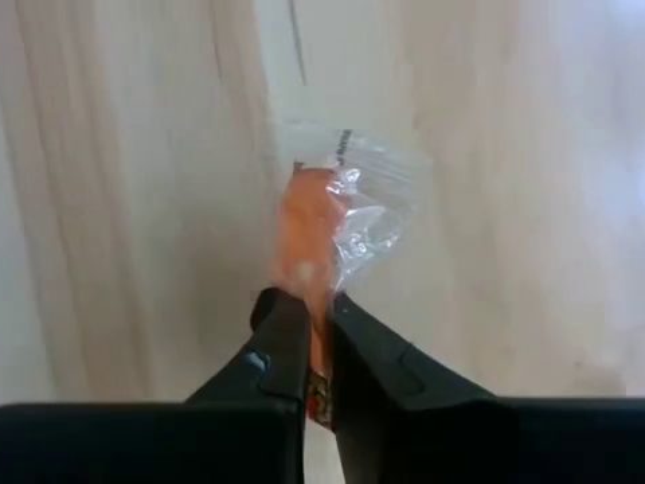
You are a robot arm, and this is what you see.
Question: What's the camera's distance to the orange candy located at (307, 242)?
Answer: about 10.5 cm

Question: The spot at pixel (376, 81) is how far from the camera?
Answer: about 13.0 cm

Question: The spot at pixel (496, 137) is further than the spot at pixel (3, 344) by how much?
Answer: about 2.9 cm

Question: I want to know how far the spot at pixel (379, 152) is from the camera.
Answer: about 12.9 cm

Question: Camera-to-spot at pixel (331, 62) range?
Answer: about 12.7 cm

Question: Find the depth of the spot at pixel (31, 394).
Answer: about 10.8 cm

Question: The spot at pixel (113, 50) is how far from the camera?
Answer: about 11.6 cm

